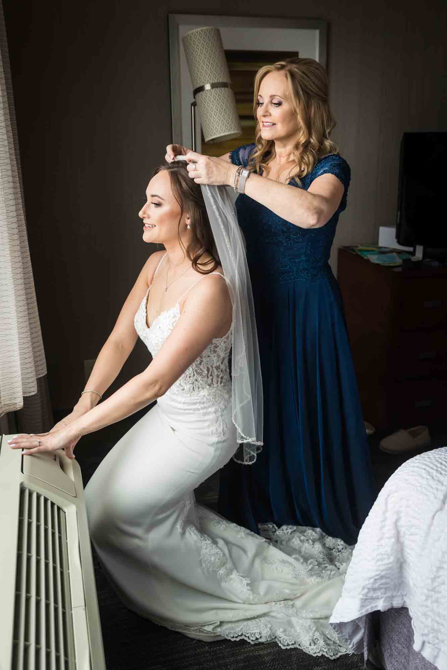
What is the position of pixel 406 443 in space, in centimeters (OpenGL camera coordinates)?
(84, -50, -284)

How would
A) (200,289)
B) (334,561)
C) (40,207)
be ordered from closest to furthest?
(200,289) → (334,561) → (40,207)

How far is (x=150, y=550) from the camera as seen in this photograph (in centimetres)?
167

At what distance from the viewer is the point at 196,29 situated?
215 cm

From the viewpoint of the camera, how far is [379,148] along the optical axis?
10.9ft

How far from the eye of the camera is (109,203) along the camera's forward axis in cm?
303

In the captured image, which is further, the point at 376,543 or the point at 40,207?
the point at 40,207

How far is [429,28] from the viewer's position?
10.5 ft

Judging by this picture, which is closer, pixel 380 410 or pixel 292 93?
pixel 292 93

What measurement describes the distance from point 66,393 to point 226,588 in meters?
1.74

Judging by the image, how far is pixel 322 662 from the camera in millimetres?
1650

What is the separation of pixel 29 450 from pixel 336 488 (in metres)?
1.12

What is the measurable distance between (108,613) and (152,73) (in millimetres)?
2325

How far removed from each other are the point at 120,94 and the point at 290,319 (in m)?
1.59

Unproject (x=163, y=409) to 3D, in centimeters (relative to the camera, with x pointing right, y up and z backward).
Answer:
(-18, -22, -184)

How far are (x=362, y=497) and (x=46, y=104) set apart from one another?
85.9 inches

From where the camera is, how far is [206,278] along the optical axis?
66.0 inches

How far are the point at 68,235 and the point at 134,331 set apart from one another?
1.26 meters

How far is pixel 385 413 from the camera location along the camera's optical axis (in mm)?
2941

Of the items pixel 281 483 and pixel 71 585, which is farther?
pixel 281 483

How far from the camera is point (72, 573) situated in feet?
3.28

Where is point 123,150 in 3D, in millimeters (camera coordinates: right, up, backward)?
(-481, 887, -2980)

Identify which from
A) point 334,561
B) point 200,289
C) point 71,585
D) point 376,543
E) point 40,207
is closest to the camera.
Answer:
point 71,585
